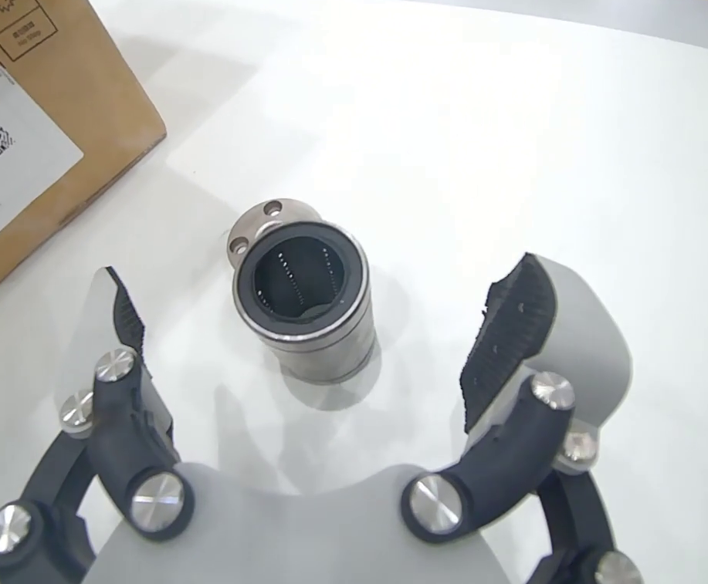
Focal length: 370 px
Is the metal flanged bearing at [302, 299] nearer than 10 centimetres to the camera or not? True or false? False.
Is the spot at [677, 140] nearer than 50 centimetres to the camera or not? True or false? True.
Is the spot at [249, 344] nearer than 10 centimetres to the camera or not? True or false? False.
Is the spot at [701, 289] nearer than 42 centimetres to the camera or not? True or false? True.
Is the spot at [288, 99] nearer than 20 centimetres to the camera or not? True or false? False.
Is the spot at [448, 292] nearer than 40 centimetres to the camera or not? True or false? True.
